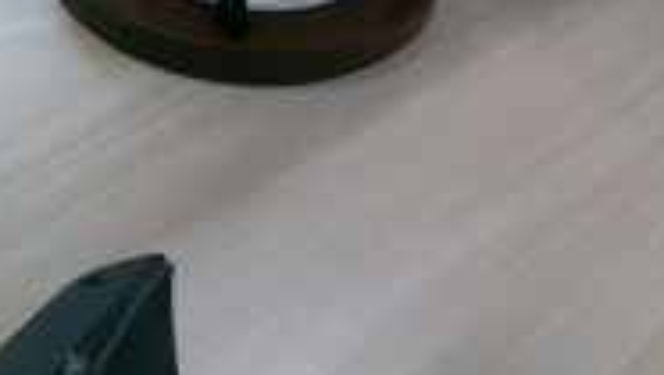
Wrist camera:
Question: Say which is more distant from the camera: the spot at x=237, y=26 or point x=597, y=355. Reply in plain English.
Answer: That's the spot at x=237, y=26.

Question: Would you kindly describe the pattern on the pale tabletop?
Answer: Streaky wood grain

Question: What's the depth of point x=601, y=66 in this frame? Reply in plain English.
Answer: I'd say 221mm.

Question: Need depth of point x=490, y=26 from the camera. Reply in plain English.
Answer: 225mm, roughly.

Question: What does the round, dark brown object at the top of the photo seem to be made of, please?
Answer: It seems to be made of dark wood.

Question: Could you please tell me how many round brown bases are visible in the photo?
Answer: Just one

